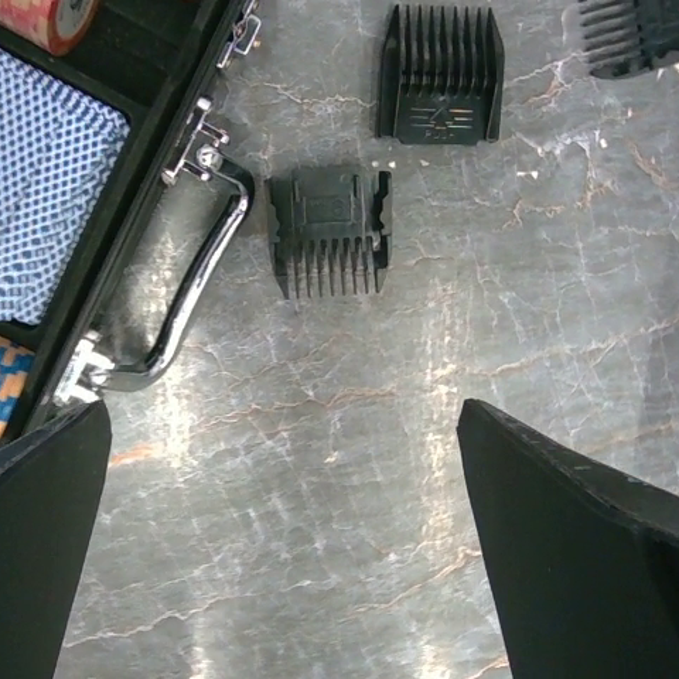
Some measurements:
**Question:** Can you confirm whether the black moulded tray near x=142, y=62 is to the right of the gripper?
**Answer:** Nope

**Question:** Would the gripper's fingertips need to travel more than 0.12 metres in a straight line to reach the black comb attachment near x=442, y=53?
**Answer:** Yep

